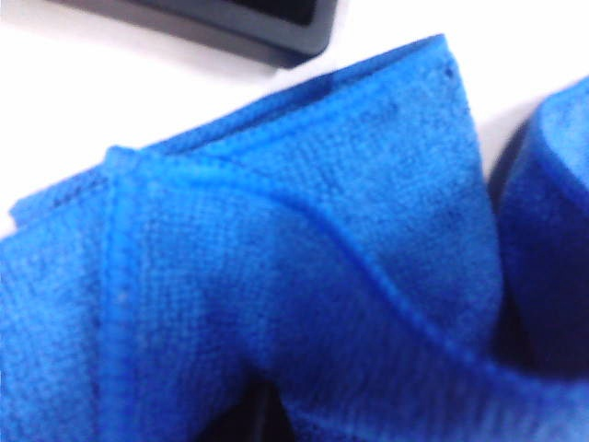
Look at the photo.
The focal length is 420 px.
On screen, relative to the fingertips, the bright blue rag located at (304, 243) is higher.
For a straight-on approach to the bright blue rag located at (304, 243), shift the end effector 1 cm right and 3 cm up.
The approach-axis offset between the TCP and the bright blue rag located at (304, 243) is 2 cm.
